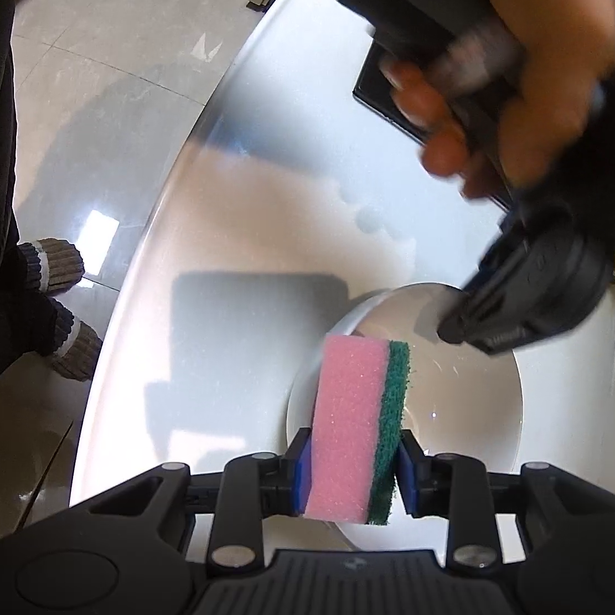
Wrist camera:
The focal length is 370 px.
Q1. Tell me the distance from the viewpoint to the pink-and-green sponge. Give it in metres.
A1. 0.131 m

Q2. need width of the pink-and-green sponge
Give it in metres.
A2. 0.032 m

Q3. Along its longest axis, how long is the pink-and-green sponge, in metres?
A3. 0.069 m

